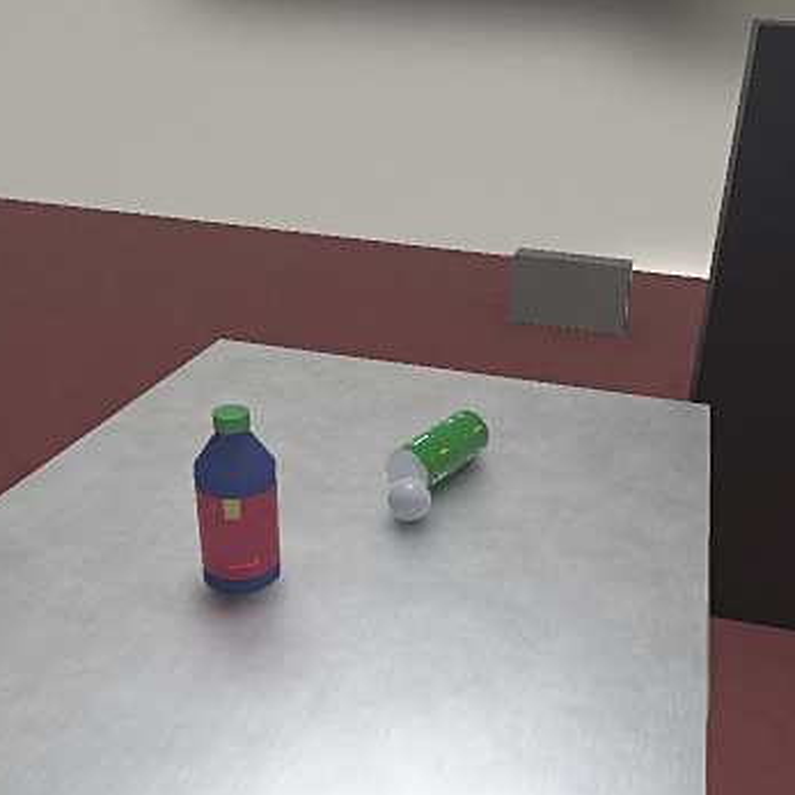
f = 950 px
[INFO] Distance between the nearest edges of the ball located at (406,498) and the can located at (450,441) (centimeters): 1.1 centimetres
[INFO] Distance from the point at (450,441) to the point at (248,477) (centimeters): 28.2 centimetres
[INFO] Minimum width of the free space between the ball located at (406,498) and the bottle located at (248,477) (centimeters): 12.4 centimetres
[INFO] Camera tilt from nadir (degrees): 67°
